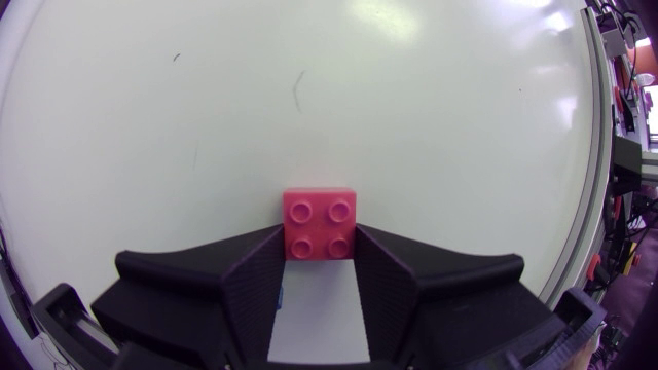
What's the depth to the small red brick, in millimeters? A rough figure will do. Answer in a sentence.
Its depth is about 98 millimetres.
How wide does the hand have to open to take the small red brick, in millimeters? A rough figure will do. Tell me briefly.
Maybe 31 millimetres.
